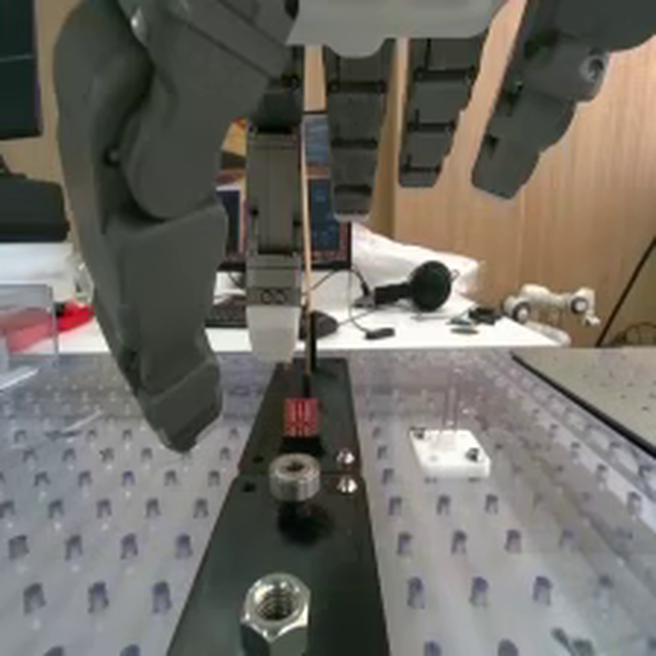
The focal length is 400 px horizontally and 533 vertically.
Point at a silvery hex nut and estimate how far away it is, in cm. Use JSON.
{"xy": [276, 610], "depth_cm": 11.9}
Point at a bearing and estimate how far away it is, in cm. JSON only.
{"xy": [297, 478], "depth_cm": 17.6}
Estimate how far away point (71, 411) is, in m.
0.309
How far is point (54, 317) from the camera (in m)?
0.409
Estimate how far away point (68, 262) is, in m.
1.305
